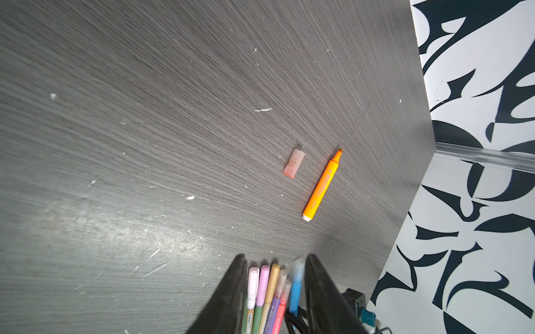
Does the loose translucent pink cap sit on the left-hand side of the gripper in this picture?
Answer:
nope
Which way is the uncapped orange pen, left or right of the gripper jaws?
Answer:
right
